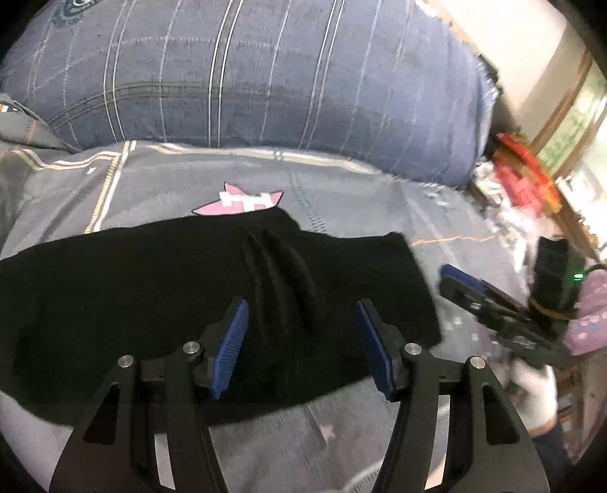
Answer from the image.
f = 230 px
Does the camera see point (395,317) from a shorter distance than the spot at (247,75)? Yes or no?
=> yes
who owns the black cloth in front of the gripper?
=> Can't tell who owns it from a photo.
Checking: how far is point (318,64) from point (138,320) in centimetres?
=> The vector from point (318,64) to point (138,320) has a length of 39.6 cm.
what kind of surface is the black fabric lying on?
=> It's lying on a grey, patterned sheet that looks like bedding.
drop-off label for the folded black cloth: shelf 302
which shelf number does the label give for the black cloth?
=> The label says shelf 302.
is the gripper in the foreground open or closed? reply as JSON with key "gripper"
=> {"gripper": "open"}
